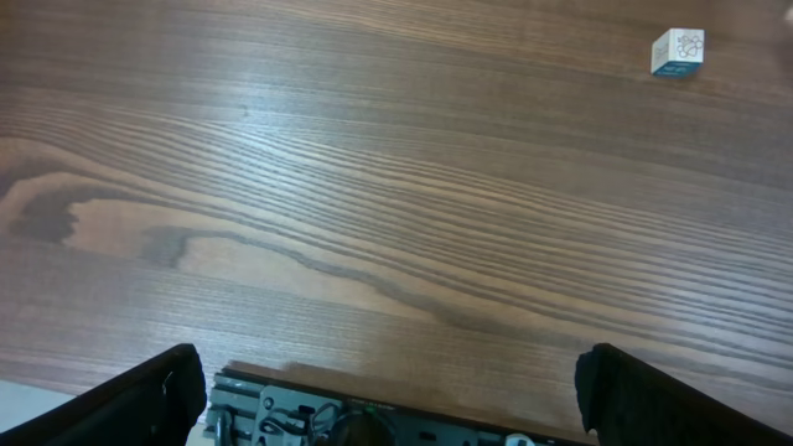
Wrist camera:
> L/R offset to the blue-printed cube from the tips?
Right: 252 mm.
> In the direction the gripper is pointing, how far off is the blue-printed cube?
About 320 mm.
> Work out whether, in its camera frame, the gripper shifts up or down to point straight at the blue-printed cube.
Up.
